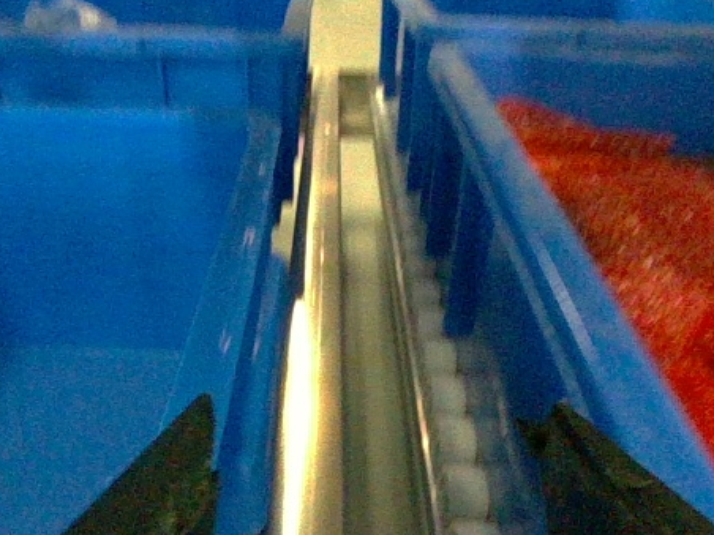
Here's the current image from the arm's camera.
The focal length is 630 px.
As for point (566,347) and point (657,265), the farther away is point (657,265).
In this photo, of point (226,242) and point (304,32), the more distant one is point (304,32).
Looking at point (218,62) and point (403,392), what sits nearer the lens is point (403,392).
